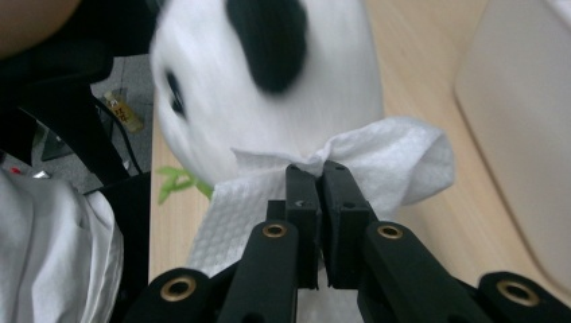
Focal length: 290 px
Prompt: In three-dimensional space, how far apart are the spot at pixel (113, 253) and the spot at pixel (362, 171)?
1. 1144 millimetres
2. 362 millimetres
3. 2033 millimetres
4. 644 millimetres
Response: 2

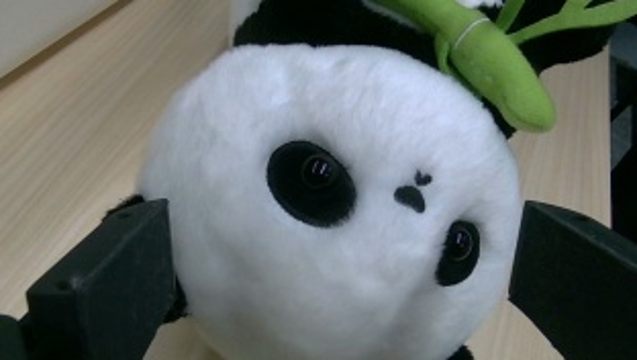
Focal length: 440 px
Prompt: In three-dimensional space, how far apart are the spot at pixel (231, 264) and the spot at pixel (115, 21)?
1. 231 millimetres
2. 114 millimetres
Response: 1

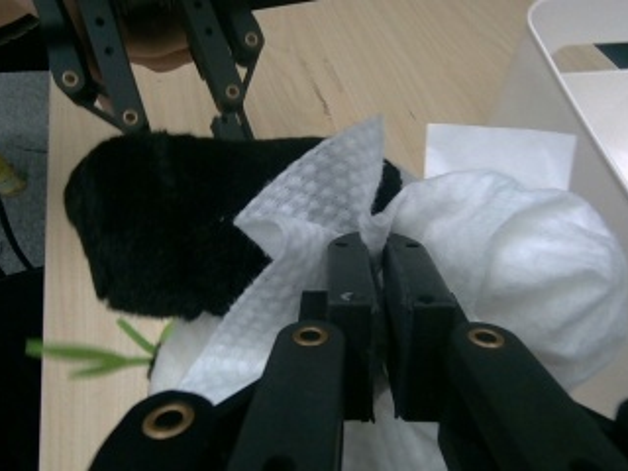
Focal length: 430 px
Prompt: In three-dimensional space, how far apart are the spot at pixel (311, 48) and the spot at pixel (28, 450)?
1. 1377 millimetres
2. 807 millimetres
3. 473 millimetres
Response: 3

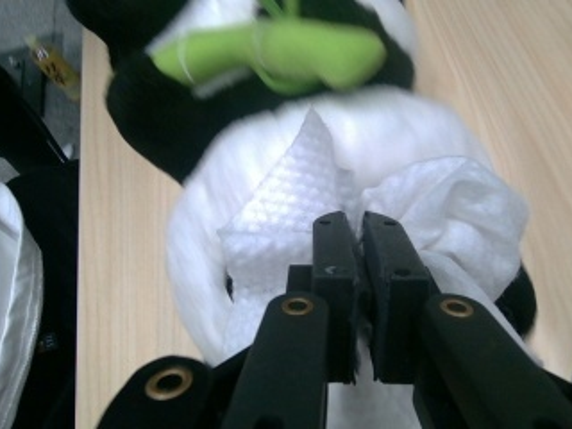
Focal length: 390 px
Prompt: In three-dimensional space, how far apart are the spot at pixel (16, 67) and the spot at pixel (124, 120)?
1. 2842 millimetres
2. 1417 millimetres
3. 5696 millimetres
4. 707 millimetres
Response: 2

